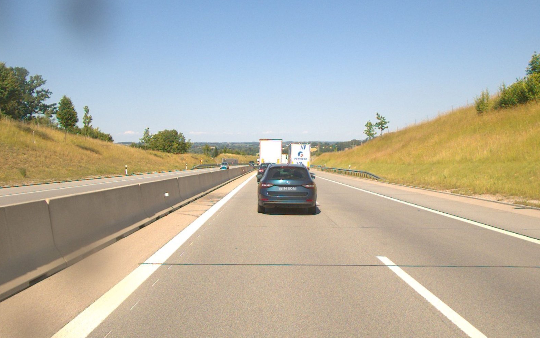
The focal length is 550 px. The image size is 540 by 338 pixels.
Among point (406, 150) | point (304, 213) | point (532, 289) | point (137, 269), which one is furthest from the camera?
point (406, 150)

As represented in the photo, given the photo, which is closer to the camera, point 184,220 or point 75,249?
point 75,249

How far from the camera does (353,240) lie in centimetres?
1079

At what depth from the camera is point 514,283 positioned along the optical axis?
704 cm

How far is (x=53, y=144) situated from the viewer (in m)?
63.0

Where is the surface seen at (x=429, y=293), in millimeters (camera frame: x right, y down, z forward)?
(1896, 1406, 6499)

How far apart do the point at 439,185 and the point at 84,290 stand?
29.4 m

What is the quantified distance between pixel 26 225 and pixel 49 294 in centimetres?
133

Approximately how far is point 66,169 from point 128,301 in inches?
2028

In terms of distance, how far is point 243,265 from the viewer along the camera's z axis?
26.6 feet

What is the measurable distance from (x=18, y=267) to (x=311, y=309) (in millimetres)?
3806

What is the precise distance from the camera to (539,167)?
26.1 metres

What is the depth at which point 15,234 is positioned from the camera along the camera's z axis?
23.6 feet

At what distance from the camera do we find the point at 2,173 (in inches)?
1613

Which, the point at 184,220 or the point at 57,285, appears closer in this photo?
the point at 57,285

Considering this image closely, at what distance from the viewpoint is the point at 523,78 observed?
49.2 metres

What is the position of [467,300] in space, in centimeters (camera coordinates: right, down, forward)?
(223, 141, 617)

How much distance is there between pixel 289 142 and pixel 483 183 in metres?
43.7

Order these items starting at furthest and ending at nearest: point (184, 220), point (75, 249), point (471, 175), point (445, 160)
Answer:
point (445, 160)
point (471, 175)
point (184, 220)
point (75, 249)

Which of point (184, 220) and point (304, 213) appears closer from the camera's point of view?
point (184, 220)

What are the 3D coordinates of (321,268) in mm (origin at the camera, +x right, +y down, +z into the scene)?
(729, 1351, 7813)

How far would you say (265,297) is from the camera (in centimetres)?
625

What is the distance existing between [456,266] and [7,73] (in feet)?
192
